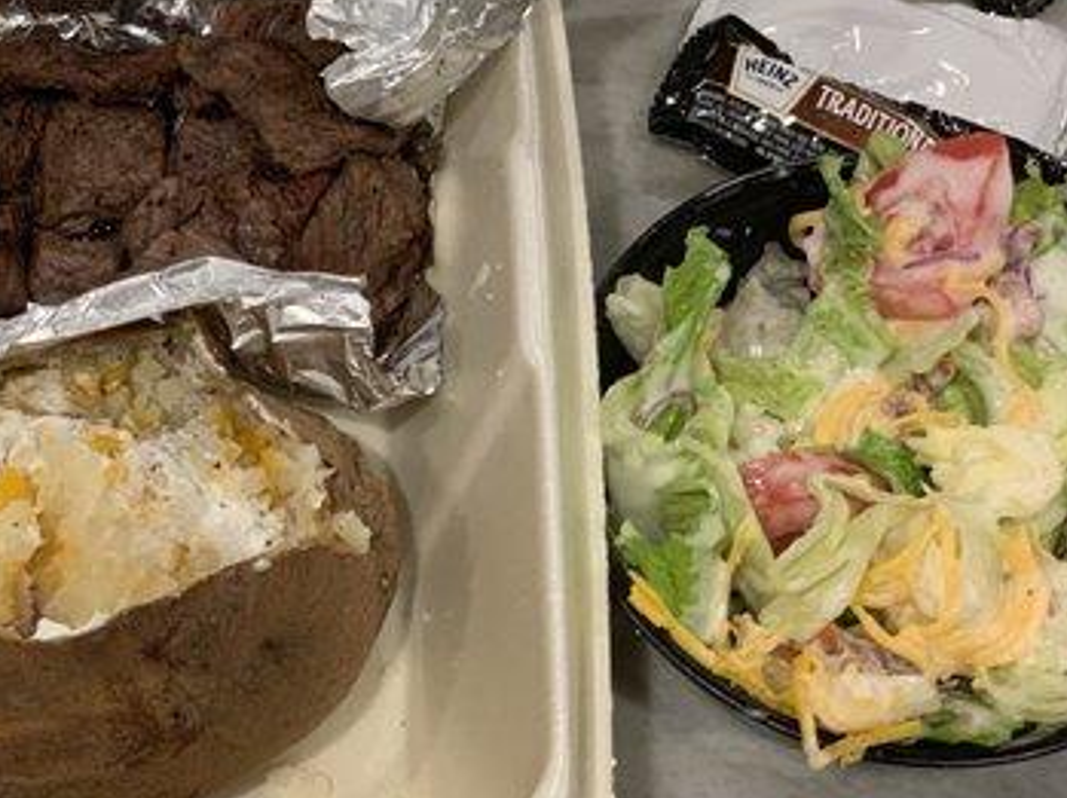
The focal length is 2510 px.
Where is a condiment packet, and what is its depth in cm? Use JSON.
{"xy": [787, 105], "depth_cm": 54.1}
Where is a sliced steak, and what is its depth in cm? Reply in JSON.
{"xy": [50, 68], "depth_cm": 49.9}
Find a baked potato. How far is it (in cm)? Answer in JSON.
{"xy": [22, 591], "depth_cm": 43.8}
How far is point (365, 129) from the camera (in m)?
0.492
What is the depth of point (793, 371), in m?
0.480
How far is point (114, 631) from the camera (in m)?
0.431
